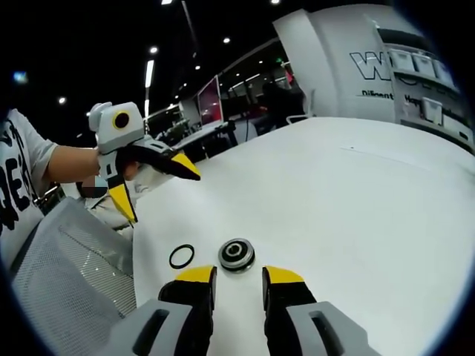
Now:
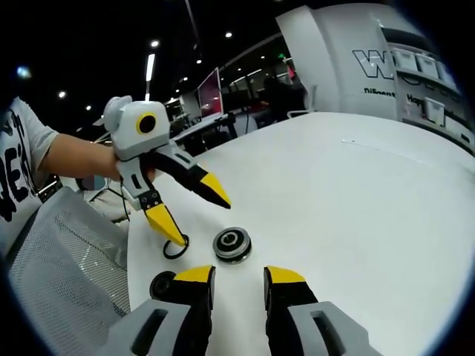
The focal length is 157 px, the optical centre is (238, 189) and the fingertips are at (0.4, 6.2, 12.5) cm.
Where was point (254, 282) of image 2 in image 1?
[256, 289]
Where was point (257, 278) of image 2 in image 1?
[260, 286]
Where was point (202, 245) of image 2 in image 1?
[207, 255]
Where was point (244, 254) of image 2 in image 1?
[248, 264]
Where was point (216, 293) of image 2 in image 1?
[218, 296]
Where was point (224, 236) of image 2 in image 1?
[229, 247]
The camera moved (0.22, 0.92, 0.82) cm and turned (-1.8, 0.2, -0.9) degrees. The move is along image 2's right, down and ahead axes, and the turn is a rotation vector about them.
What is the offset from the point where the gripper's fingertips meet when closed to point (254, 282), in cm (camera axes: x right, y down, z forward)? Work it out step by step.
Same point in image 1: (256, 289)
Lens distortion: too large to triangulate
Depth: about 13.2 cm
Right of the camera: about 1.5 cm
Down from the camera: about 9.0 cm
Offset = (right, down, depth) - fingertips = (1.5, 9.0, 13.2) - (0.4, 6.2, 12.5) = (1.1, 2.8, 0.7) cm
Between the fingers? no
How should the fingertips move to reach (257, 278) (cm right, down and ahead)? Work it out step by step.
Same point in image 1: (260, 286)
Lens distortion: too large to triangulate
Depth: about 13.6 cm
Right of the camera: about 1.9 cm
Down from the camera: about 8.7 cm
Offset = (right, down, depth) - fingertips = (1.9, 8.7, 13.6) - (0.4, 6.2, 12.5) = (1.5, 2.5, 1.1) cm
Between the fingers? no
